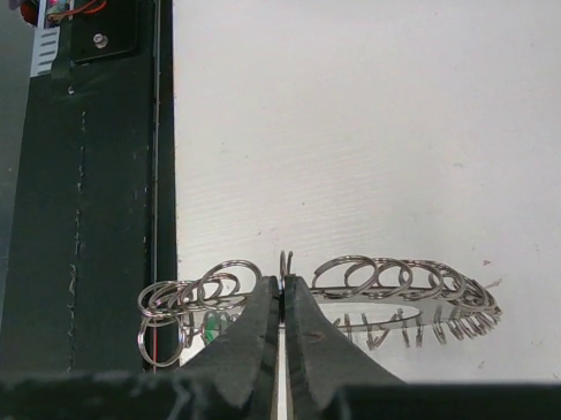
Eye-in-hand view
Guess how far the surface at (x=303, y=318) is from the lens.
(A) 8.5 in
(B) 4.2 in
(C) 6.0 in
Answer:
(B) 4.2 in
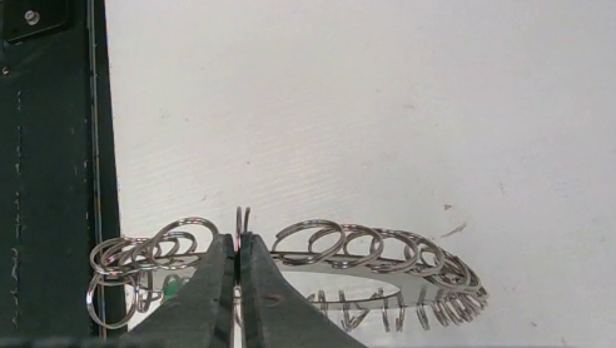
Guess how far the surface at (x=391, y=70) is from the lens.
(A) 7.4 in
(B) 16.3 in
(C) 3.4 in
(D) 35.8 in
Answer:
(B) 16.3 in
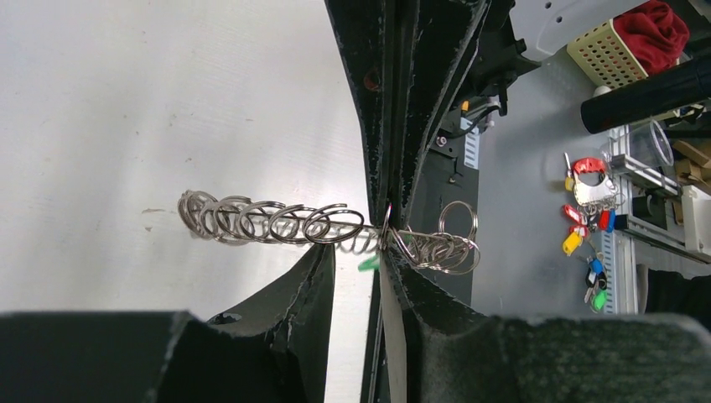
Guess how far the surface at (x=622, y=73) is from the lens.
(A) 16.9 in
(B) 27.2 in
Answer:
(B) 27.2 in
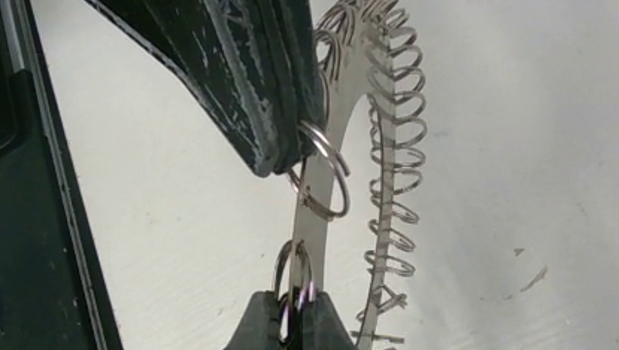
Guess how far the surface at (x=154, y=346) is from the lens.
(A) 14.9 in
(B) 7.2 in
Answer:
(A) 14.9 in
